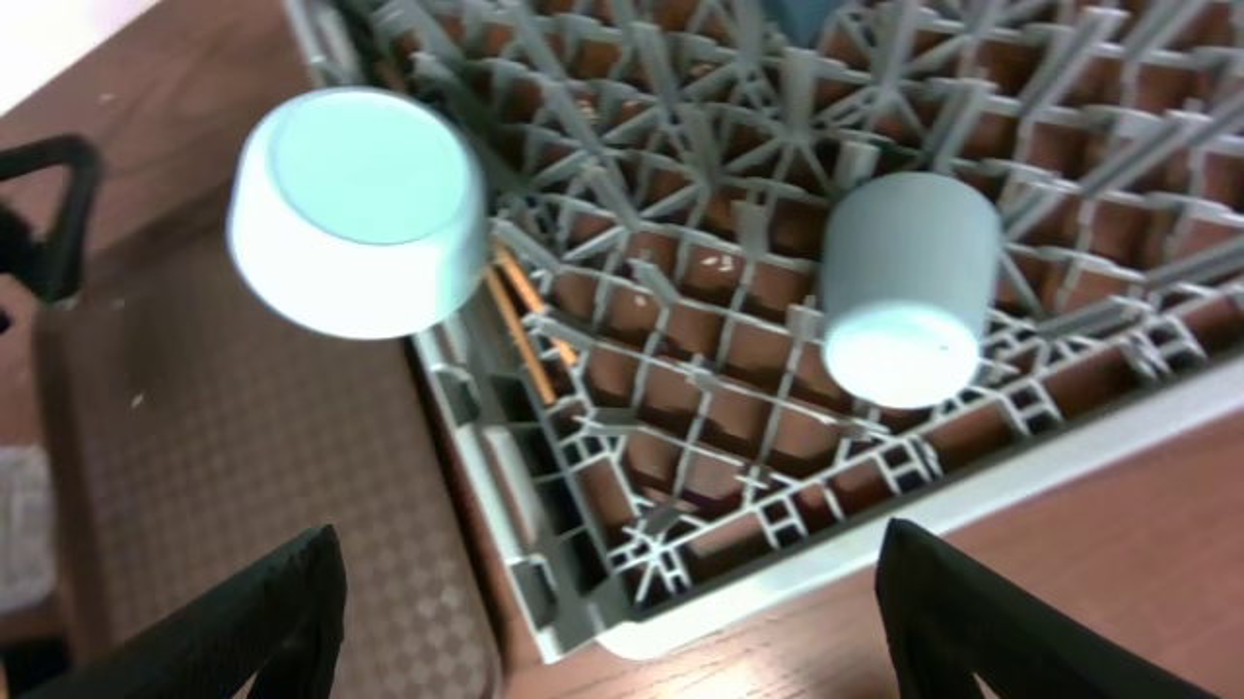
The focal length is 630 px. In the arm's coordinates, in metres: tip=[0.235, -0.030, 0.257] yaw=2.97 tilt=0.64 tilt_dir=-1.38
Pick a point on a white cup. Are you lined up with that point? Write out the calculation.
White cup: pixel (360, 191)
Where the gripper would land if lowered straight down: (740, 485)
Offset right in the image: about -0.141 m
Offset up in the image: about 0.125 m
Image right, in the arm's axes = (cos(yaw), sin(yaw)) = (cos(2.97), sin(2.97)) = (-0.985, 0.171)
Image up, in the arm's axes = (-sin(yaw), cos(yaw)) = (-0.171, -0.985)
Move = offset right * image right + offset up * image up = -0.141 * (-0.985, 0.171) + 0.125 * (-0.171, -0.985) = (0.118, -0.147) m
Goal = tip + move = (0.235, -0.030) + (0.118, -0.147) = (0.353, -0.177) m
Distance to move = sqrt(0.118^2 + (-0.147)^2) = 0.189 m
Lined up (within 0.02 m)? 0.189 >= 0.02, so no
